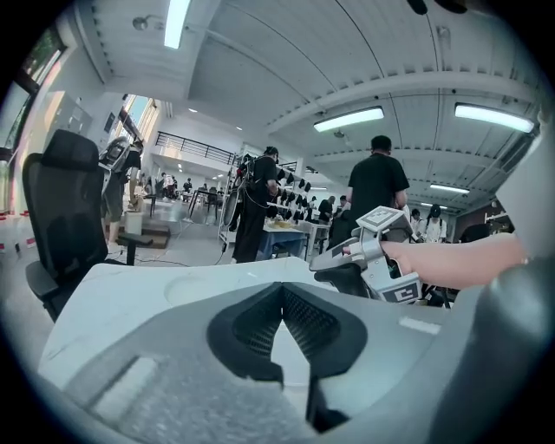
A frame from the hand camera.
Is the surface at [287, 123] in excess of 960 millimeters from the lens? yes
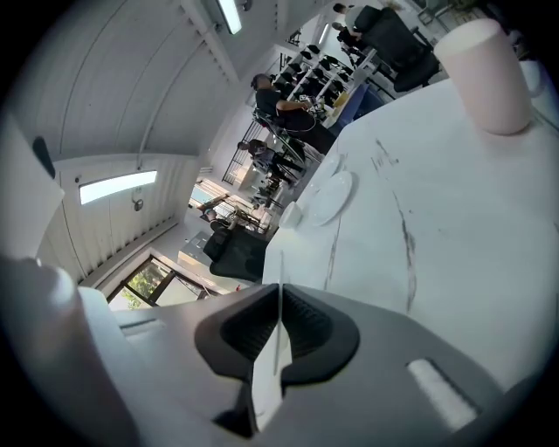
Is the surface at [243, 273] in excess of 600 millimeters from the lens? yes
